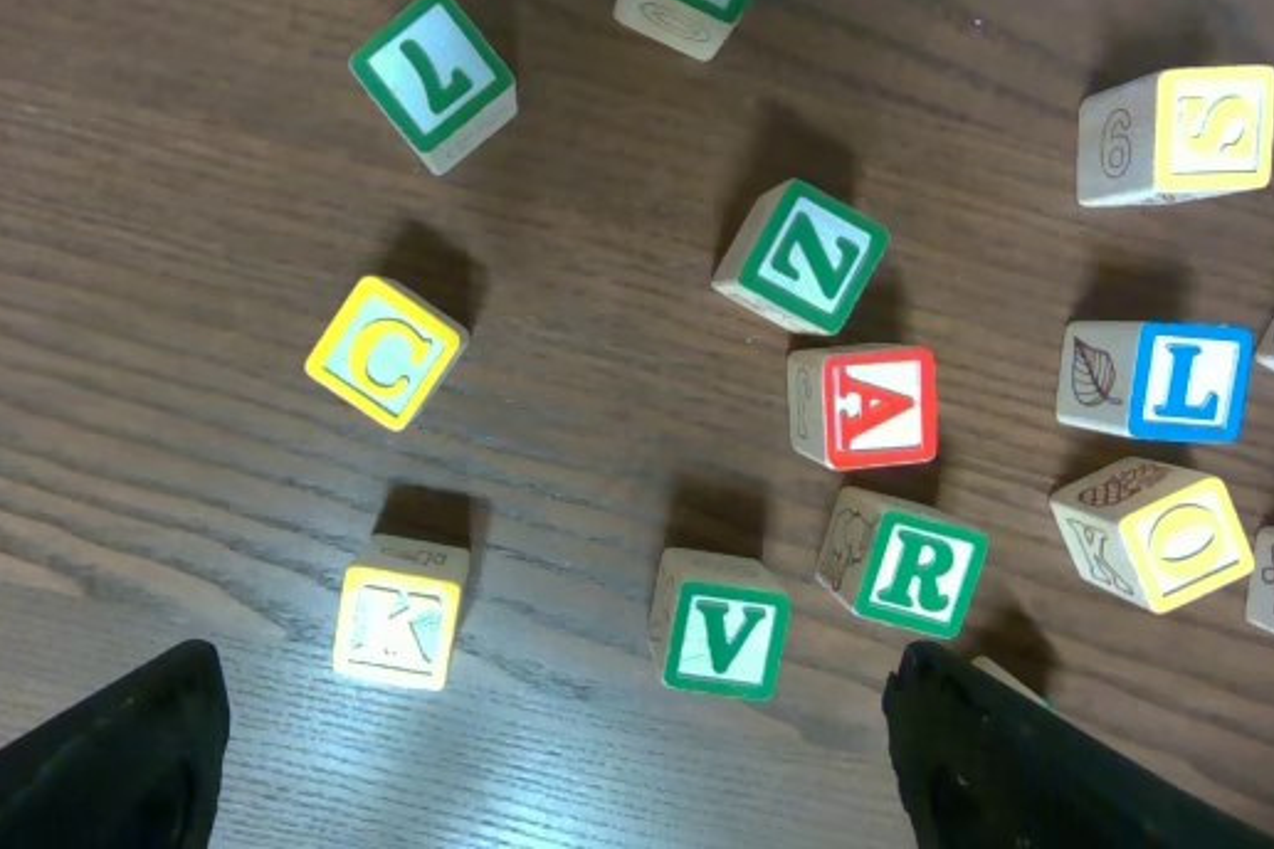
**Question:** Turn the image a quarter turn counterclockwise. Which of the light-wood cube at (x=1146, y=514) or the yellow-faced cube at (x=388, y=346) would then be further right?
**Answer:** the light-wood cube

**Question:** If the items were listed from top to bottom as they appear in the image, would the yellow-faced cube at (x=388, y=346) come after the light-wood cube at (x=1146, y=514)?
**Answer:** no

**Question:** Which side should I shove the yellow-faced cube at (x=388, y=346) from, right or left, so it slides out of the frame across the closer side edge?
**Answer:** right

